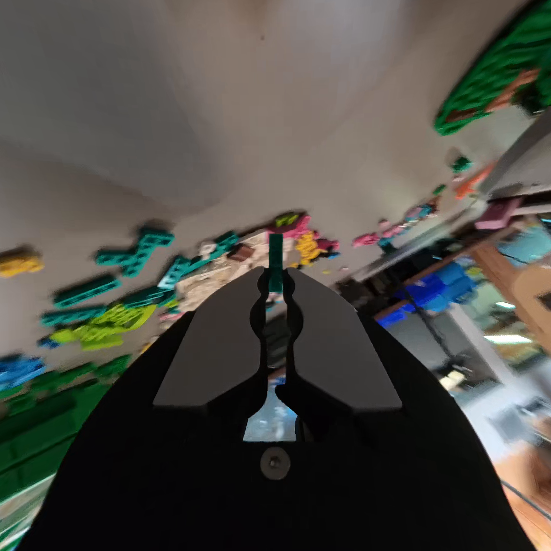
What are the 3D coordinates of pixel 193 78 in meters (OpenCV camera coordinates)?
(-0.026, -0.061, 0.083)

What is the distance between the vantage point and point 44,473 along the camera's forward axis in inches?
9.56

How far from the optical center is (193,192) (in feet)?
0.408

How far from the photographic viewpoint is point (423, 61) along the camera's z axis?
124 mm

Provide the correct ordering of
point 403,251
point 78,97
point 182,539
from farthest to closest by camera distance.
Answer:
1. point 403,251
2. point 78,97
3. point 182,539

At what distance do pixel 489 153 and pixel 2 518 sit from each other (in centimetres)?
68.8

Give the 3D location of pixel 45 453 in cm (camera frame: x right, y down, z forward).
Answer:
(-22.9, 17.9, 25.0)

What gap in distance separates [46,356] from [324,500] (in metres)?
0.238

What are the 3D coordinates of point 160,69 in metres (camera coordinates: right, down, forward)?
(-0.033, -0.059, 0.077)

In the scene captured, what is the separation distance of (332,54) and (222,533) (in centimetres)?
14.1

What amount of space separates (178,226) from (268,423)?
13.823 feet

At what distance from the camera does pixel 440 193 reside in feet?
1.092

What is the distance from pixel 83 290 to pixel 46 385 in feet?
0.540

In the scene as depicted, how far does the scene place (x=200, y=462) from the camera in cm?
4.9

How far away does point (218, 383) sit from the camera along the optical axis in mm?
68

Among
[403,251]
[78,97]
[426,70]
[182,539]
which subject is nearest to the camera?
[182,539]

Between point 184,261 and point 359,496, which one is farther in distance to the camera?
point 184,261

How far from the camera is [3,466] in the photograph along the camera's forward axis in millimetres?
242

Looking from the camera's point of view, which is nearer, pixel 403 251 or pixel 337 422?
pixel 337 422

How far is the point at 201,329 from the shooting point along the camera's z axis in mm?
87

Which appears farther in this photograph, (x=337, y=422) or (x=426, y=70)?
(x=426, y=70)

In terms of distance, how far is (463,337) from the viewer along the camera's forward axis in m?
3.553

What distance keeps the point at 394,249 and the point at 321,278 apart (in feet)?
0.396
